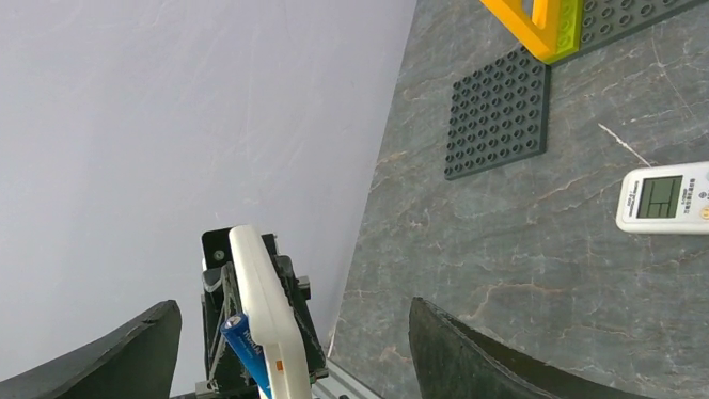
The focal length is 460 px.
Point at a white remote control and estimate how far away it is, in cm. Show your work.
Location: (688, 197)
Edges: (684, 164), (684, 233)
Apparent size = 233 - 164 = 69 px
Real size ~ 4.9 cm
Distance = focal length * real size / apparent size = 460 * 4.9 / 69 = 32.7 cm
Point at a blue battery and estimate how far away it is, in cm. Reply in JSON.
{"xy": [235, 328], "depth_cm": 15.8}
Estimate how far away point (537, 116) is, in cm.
45.5
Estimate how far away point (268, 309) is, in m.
0.158
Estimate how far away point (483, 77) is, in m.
0.535
